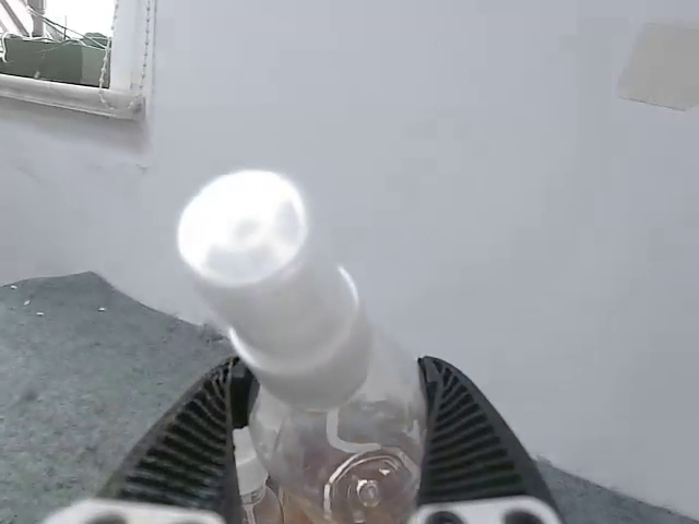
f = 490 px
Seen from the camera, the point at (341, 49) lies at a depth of 49 cm.
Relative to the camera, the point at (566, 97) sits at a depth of 42 cm.
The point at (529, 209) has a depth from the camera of 44 cm.
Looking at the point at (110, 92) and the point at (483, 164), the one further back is the point at (110, 92).
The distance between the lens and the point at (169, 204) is 60 cm.
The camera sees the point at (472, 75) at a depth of 45 cm.
